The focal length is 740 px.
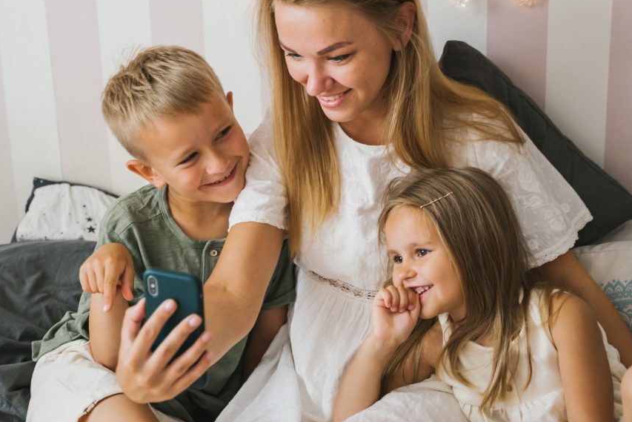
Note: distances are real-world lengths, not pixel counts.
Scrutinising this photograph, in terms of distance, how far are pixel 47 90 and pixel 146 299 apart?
114 centimetres

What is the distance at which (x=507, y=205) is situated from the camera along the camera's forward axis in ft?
4.29

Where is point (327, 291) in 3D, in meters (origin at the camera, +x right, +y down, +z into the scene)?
(0.02, 0.16, 1.47)

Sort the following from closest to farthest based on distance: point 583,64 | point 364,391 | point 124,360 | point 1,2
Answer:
1. point 124,360
2. point 364,391
3. point 583,64
4. point 1,2

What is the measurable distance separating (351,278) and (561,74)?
66 centimetres

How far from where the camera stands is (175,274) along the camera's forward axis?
104 centimetres

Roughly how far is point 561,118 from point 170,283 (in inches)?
39.4

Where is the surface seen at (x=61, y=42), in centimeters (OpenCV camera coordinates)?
(-68, -45, 194)

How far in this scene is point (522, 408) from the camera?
1.24 meters

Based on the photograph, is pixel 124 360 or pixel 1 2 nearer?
pixel 124 360

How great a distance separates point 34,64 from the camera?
6.49ft

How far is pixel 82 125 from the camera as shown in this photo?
6.54ft

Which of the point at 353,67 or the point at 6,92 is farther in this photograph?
the point at 6,92

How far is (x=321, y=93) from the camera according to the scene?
1.25 meters

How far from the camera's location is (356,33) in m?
1.21

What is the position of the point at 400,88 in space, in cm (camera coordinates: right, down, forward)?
(15, -22, 132)

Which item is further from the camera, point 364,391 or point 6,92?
point 6,92

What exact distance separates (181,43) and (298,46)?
731mm

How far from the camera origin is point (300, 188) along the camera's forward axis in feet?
4.54

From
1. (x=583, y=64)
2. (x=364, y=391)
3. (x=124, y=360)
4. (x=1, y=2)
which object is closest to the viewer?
(x=124, y=360)

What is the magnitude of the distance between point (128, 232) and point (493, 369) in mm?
722

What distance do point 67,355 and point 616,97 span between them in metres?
1.25

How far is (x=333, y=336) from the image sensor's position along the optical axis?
1417 mm
